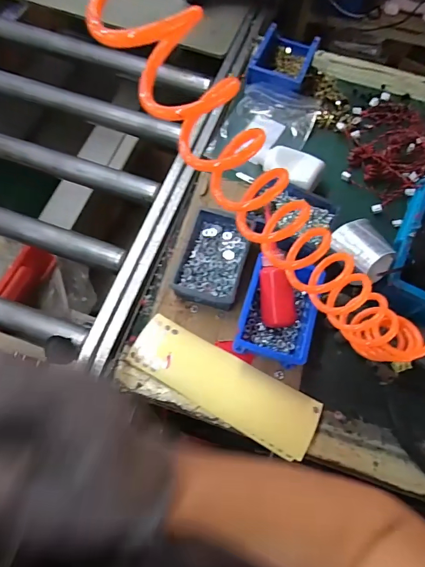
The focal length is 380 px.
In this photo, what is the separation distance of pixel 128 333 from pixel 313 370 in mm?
274

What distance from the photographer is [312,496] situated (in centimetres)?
26.8

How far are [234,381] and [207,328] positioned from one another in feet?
0.28

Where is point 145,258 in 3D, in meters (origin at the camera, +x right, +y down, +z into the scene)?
(-0.109, -0.041, 0.624)

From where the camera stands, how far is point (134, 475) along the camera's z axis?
19.9 centimetres

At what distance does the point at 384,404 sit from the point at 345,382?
2.25 inches

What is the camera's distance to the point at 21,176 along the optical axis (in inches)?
70.09

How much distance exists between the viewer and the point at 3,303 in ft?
2.12

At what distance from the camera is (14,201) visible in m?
1.82

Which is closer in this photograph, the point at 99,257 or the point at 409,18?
the point at 99,257

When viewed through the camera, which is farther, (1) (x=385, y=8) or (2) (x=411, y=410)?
(1) (x=385, y=8)

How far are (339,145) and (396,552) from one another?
2.102ft

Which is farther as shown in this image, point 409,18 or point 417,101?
point 409,18

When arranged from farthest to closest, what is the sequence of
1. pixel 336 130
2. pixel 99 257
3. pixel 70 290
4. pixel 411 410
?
1. pixel 70 290
2. pixel 336 130
3. pixel 99 257
4. pixel 411 410

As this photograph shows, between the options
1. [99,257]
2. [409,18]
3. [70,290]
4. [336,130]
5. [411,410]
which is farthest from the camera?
[409,18]

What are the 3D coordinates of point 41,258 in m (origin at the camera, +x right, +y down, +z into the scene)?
(-0.362, -0.053, 0.805)

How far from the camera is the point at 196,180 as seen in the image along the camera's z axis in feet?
2.18

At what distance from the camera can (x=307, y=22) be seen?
5.152 feet

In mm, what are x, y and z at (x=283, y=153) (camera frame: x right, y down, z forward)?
(118, -217, 639)

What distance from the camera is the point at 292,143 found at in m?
0.71

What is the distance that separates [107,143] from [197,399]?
748 mm

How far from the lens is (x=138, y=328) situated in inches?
21.85

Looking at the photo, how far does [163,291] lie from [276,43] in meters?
0.58
